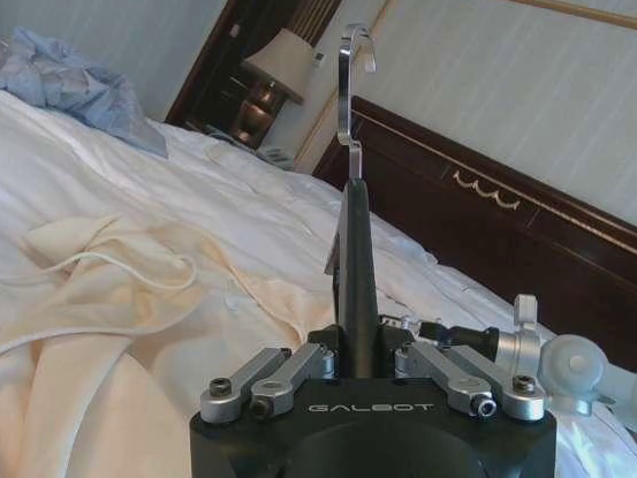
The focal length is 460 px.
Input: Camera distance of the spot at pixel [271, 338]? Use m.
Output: 0.531 meters
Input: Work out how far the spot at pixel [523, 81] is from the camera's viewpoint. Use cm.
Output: 212.8 centimeters
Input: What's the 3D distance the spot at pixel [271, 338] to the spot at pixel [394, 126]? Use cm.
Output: 209.1 centimeters
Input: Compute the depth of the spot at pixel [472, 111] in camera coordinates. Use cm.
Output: 224.8 centimeters
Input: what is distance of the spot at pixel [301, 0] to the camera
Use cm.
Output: 311.4 centimeters
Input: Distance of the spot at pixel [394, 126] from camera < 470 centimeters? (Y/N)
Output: Y
